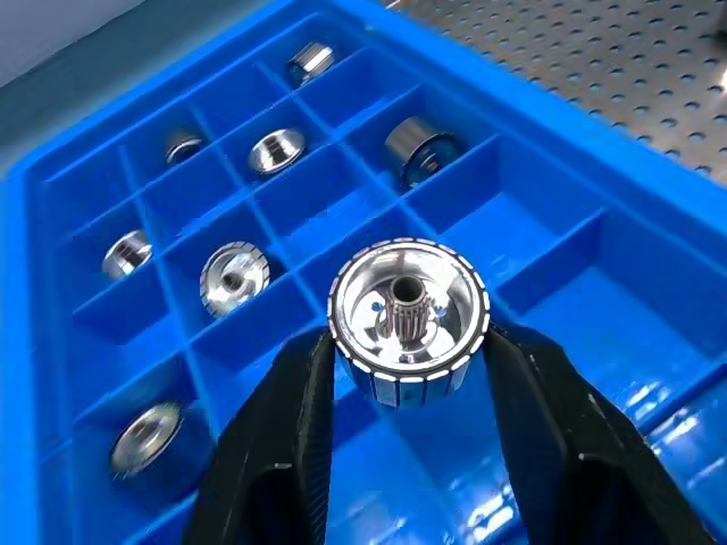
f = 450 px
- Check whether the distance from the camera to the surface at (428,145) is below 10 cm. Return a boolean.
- False
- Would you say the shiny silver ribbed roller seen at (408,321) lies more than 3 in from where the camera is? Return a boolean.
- True
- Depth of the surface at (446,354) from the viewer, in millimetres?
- Approximately 97 mm.
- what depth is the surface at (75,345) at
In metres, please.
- Approximately 0.194 m.
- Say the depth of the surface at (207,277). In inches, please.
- Approximately 8.0 in.
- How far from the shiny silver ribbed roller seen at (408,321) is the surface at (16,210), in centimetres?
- Approximately 23.9 cm.
